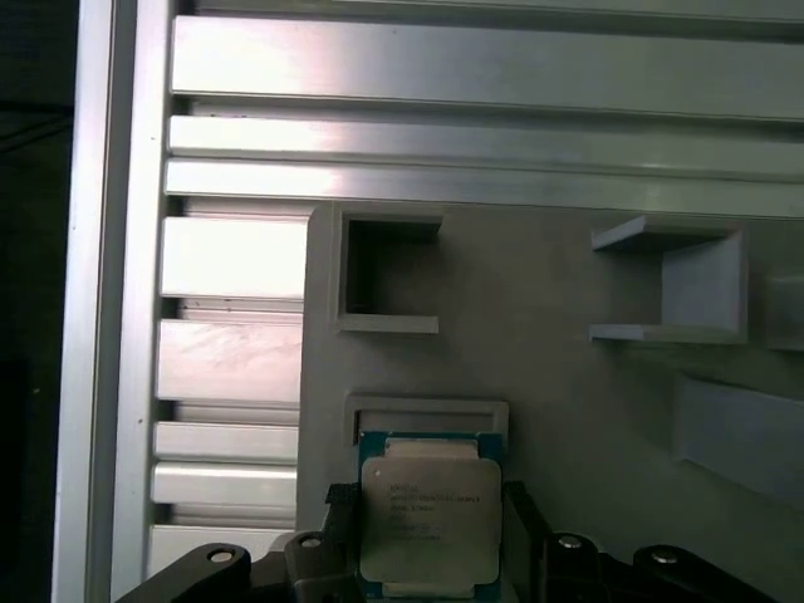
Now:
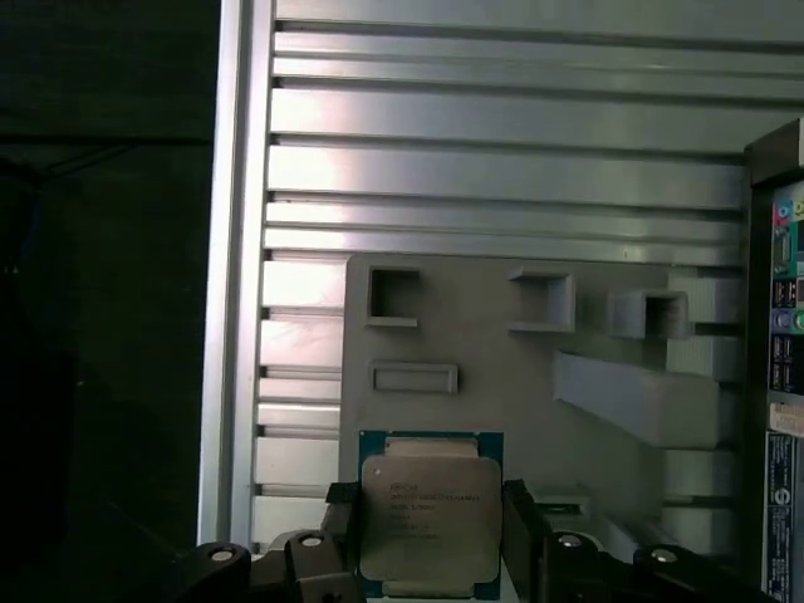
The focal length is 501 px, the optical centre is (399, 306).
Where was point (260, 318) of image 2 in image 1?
[159, 316]
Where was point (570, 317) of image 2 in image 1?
[739, 315]
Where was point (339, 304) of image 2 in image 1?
[298, 293]
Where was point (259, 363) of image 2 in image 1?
[156, 395]
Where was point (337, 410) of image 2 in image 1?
[291, 474]
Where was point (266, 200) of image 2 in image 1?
[171, 111]
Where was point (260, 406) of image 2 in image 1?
[159, 470]
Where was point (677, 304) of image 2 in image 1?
out of view
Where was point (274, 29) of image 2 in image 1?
out of view
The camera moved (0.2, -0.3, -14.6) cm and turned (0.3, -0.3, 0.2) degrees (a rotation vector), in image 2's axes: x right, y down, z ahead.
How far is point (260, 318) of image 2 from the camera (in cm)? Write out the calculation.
Same point in image 1: (159, 316)
Lens distortion: small
With the camera's turn undone = (159, 316) rotated by (-0.3, 0.3, -0.2) degrees = (162, 319)
Disparity in x = 162 - 260 = -98 px
Pixels from centre = 162 - 399 = -237 px
Depth = (focal length · move right - pixels from centre · move ahead) / disparity = (501 · 0.2 - (-237) · (-14.6)) / (-98) = (100.2 - 3460.2) / (-98) = -3360 / (-98) = 34.3 cm
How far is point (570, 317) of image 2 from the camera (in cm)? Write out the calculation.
Same point in image 1: (739, 315)
Lens distortion: small
With the camera's turn undone = (739, 315) rotated by (-0.3, 0.3, -0.2) degrees = (743, 316)
Disparity in x = 743 - 570 = 173 px
Pixels from centre = 743 - 399 = 344 px
Depth = (focal length · move right - pixels from centre · move ahead) / disparity = (501 · 0.2 - 344 · (-14.6)) / 173 = (100.2 - (-5022.4)) / 173 = 5122.6 / 173 = 29.6 cm
